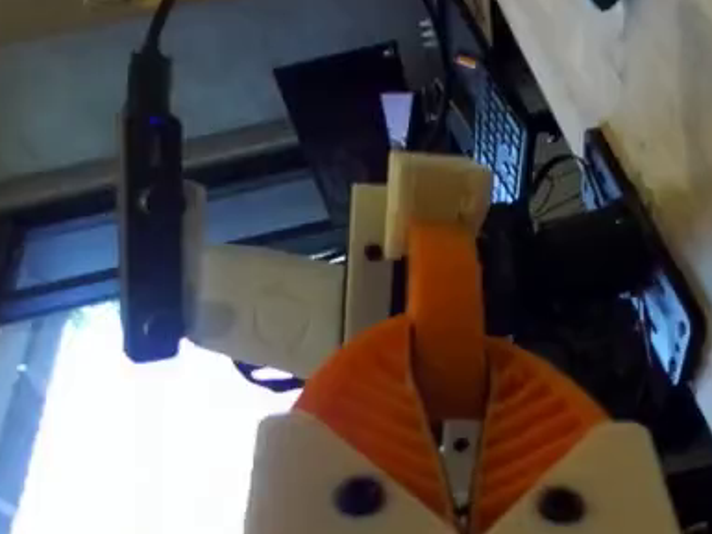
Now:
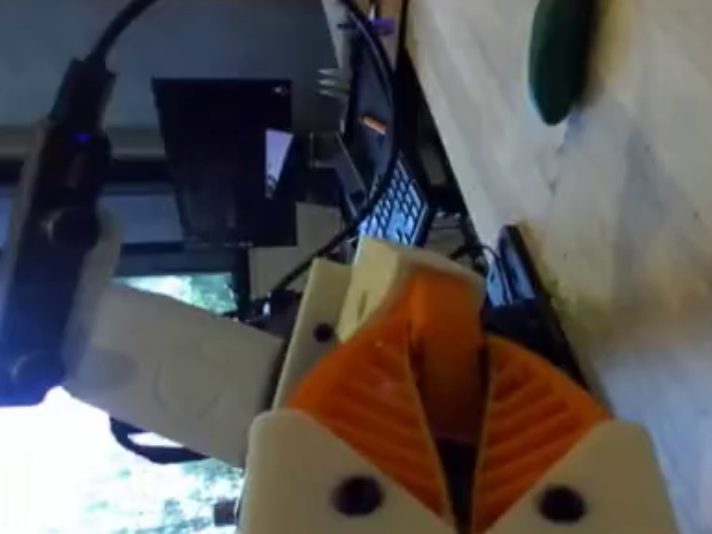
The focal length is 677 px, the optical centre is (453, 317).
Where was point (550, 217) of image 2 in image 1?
[623, 108]
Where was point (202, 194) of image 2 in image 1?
[336, 170]
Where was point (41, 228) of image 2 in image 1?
[138, 205]
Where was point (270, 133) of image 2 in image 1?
[386, 97]
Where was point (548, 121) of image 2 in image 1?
[601, 5]
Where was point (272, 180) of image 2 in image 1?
[397, 143]
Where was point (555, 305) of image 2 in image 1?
[644, 198]
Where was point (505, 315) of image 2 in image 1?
[597, 218]
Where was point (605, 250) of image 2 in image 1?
[676, 129]
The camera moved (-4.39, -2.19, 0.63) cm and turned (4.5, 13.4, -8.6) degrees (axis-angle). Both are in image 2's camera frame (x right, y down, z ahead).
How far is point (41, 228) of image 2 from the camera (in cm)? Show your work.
In image 1: (138, 205)
Lens distortion: small
Without the rotation = (138, 205) rotated by (-4.5, -13.4, 8.6) degrees = (-55, 182)
Shift in x = -55 - 41 = -96 px
Pixels from centre = -55 - 453 = -508 px
Depth = (focal length · move right - pixels from centre · move ahead) / shift = (677 · (-4.39) - (-508) · 0.63) / (-96) = (-2972.03 - (-320.04)) / (-96) = -2651.99 / (-96) = 27.6 cm
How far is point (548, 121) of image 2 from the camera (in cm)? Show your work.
In image 1: (601, 5)
Lens distortion: small
Without the rotation = (601, 5) rotated by (-4.5, -13.4, 8.6) degrees = (477, 88)
Shift in x = 477 - 548 = -71 px
Pixels from centre = 477 - 453 = 24 px
Depth = (focal length · move right - pixels from centre · move ahead) / shift = (677 · (-4.39) - 24 · 0.63) / (-71) = (-2972.03 - 15.12) / (-71) = -2987.15 / (-71) = 42.1 cm
